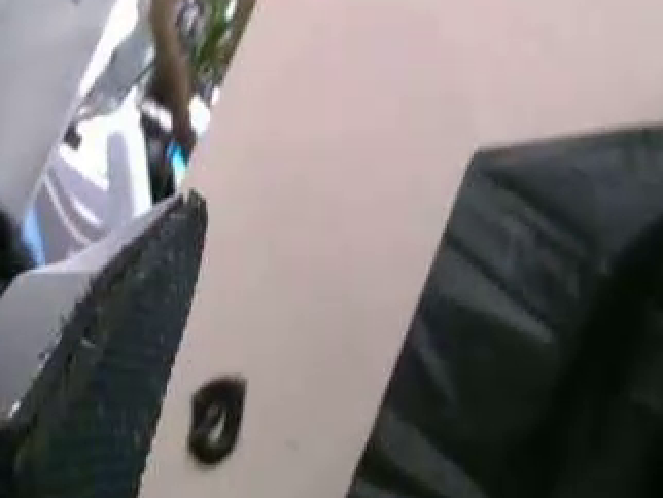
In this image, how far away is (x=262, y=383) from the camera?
0.609m

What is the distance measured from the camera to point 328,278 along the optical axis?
599mm

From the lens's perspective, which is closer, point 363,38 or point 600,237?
point 600,237

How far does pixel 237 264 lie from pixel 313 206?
0.307 ft

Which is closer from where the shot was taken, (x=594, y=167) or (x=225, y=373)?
(x=594, y=167)

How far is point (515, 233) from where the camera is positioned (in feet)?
1.285

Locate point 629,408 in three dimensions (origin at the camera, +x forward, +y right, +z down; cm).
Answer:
(38.3, 17.7, 7.1)

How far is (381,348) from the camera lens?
0.544 meters

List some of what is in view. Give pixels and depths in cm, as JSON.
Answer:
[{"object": "flat black bag", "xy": [653, 412], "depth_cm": 37.8}]

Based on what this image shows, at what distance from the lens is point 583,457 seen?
0.386 meters

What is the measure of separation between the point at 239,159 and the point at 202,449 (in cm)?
22.7

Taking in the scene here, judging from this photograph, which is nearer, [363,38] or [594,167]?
[594,167]

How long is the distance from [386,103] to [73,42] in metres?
0.945

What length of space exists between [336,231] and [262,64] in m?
0.209

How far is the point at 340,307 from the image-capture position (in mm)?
582

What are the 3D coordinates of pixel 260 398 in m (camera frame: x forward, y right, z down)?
(0.605, -0.061, 0.098)

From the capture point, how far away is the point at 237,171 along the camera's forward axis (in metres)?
0.713

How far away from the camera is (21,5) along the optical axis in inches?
50.26
